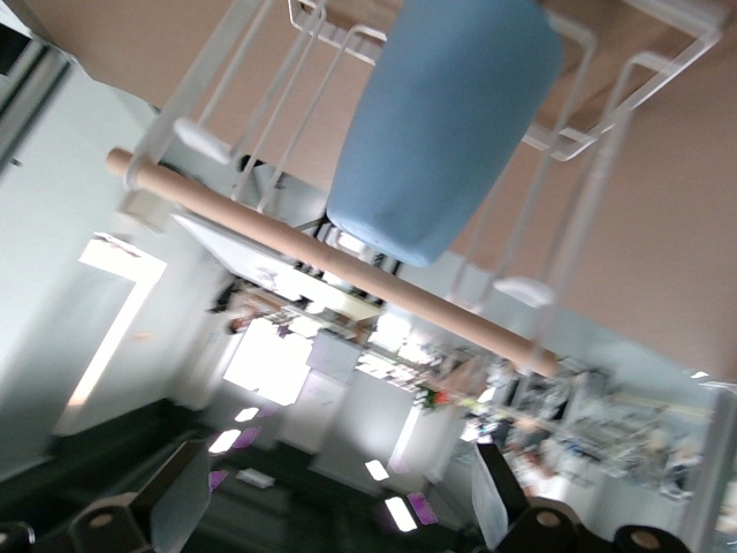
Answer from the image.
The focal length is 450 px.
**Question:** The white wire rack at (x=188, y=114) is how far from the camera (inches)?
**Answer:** 9.2 inches

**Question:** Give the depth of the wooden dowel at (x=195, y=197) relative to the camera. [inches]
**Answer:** 8.3 inches

